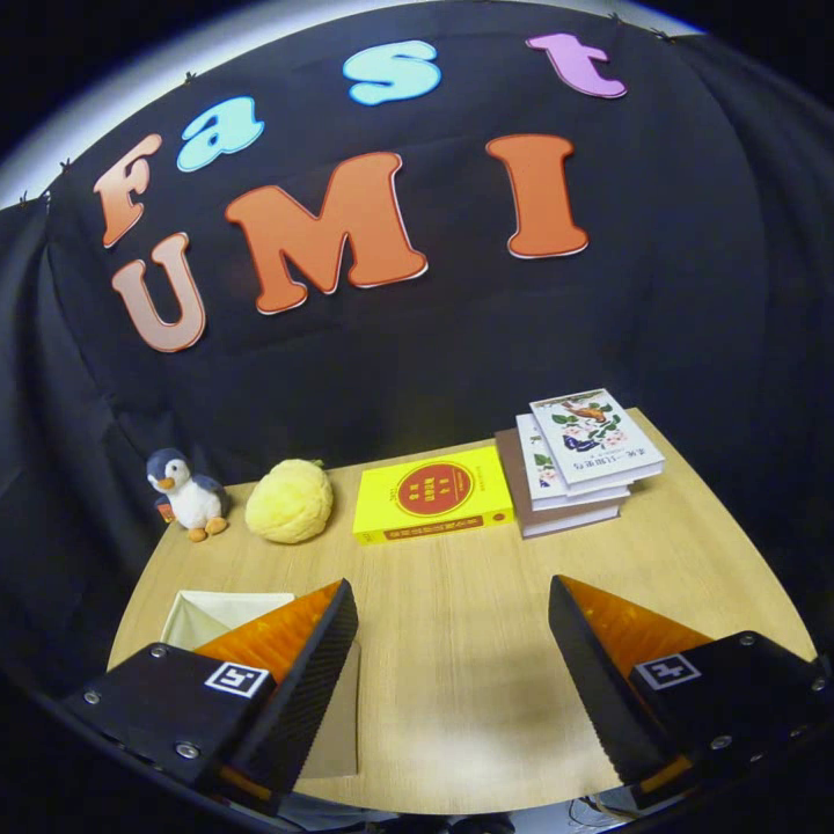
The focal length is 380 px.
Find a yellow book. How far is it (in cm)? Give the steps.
Position in the image: (432, 496)
Opposite edges: (355, 508), (505, 482)
Span in the image = √((505 − 355)² + (508 − 482)²) = 152 px
Physical span ≈ 26.0 cm
Depth = focal length × physical span / span in the image = 380 × 26.0 / 152 = 65.0 cm
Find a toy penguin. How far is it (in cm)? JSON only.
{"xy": [190, 490], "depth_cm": 64.7}
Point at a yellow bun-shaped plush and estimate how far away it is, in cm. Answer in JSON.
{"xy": [289, 507], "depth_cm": 58.8}
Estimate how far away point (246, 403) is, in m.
0.840
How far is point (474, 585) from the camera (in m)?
0.493
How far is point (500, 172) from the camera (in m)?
0.545
